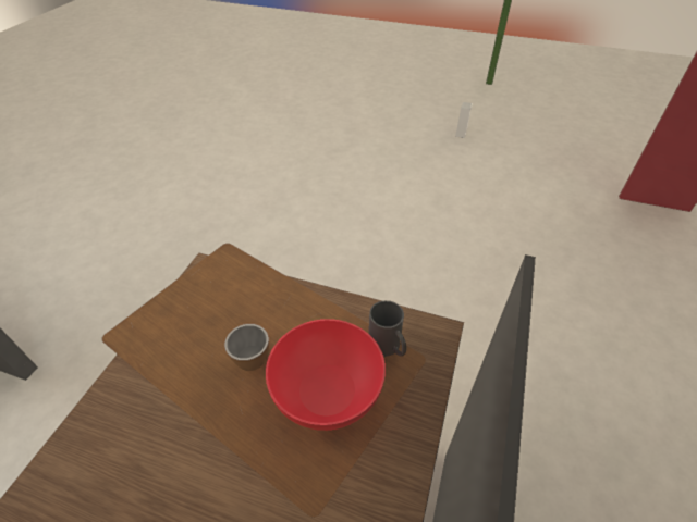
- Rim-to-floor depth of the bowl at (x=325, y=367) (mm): 89
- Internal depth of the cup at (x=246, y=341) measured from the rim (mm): 62
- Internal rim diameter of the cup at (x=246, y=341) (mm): 84
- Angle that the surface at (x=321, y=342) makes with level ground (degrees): 54
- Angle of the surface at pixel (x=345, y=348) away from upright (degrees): 41
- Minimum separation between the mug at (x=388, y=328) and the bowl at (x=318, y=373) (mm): 22
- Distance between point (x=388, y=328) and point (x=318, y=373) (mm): 183
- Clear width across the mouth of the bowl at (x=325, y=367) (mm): 226
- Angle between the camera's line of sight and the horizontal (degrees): 46
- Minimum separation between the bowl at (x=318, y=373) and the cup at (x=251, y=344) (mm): 32
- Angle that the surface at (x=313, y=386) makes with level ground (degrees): 0
